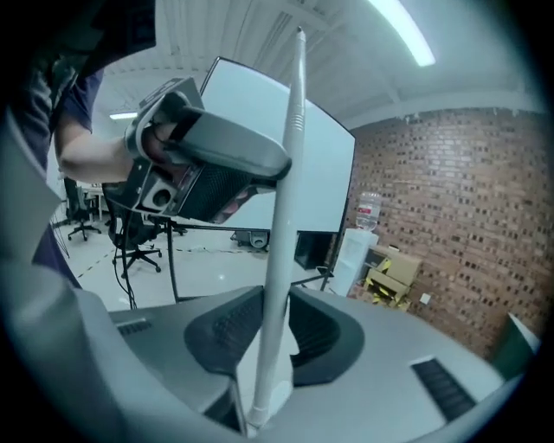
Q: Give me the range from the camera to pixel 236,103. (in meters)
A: About 0.51 m.
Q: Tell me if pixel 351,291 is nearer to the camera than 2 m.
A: Yes.
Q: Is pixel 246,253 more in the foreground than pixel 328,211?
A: No.
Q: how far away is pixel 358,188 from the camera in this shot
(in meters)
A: About 1.70 m.
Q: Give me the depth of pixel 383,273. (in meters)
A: About 0.98 m.
